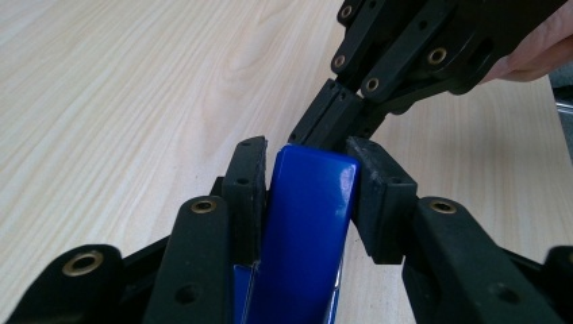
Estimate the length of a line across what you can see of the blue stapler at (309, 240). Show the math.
Actual size: about 2.2 cm
Edges: (263, 232), (342, 246)
Apparent size = sqrt((342 - 263)^2 + (246 - 232)^2) = 80 px
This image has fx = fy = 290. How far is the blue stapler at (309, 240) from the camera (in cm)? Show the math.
Distance from the camera = focal length * actual size / apparent size = 290 * 2.2 / 80 = 8.0 cm
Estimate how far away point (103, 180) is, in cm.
19.3
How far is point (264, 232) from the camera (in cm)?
8.1
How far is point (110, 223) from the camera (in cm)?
17.7
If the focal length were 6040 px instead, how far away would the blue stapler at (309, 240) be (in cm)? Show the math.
Distance from the camera = focal length * actual size / apparent size = 6040 * 2.2 / 80 = 166.1 cm
